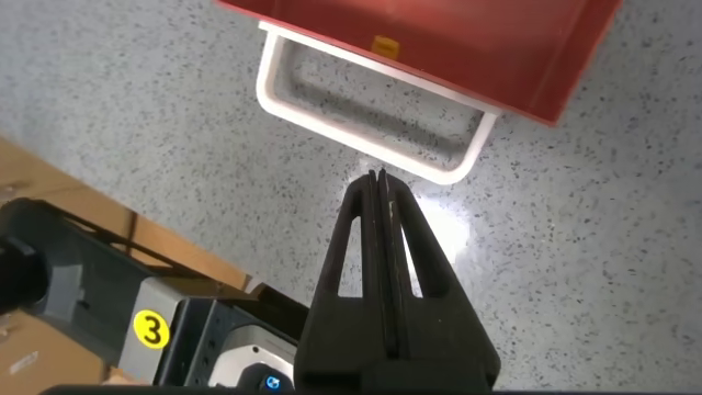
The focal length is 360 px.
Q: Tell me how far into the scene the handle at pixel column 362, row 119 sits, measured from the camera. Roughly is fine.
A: 26 cm.
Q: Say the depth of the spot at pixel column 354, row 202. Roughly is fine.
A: 11 cm.
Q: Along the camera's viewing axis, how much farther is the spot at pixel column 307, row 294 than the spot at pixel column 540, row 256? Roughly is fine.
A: 7 cm.
